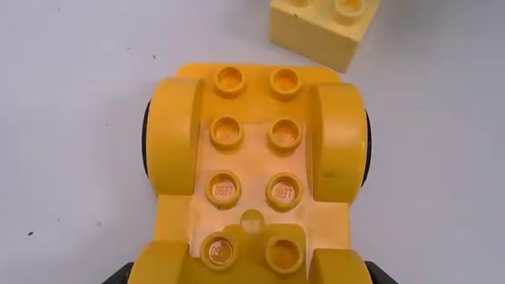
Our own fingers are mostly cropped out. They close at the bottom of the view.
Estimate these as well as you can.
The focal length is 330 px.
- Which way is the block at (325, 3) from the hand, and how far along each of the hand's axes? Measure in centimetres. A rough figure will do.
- 3 centimeters to the right / 7 centimeters up / 5 centimeters forward
